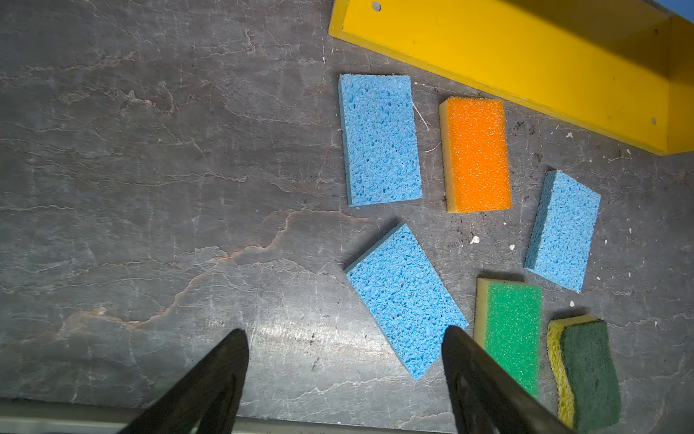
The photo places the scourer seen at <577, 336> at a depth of 27.4 cm.
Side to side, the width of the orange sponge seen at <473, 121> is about 7.3 cm.
